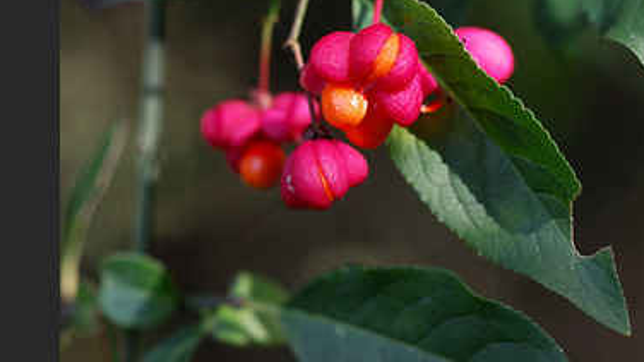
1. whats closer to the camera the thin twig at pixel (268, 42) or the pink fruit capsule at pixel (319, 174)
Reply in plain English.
That's the pink fruit capsule.
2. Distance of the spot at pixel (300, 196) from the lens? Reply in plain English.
Around 20.3 cm.
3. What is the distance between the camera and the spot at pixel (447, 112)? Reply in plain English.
Roughly 20.8 cm.
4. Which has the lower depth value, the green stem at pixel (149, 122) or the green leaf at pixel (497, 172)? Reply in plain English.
The green leaf is nearer the lens.
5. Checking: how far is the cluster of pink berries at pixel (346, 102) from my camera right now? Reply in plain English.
It's roughly 19.8 cm from the lens.
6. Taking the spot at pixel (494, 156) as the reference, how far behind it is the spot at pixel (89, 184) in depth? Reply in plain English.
Depth difference is 7.0 cm.
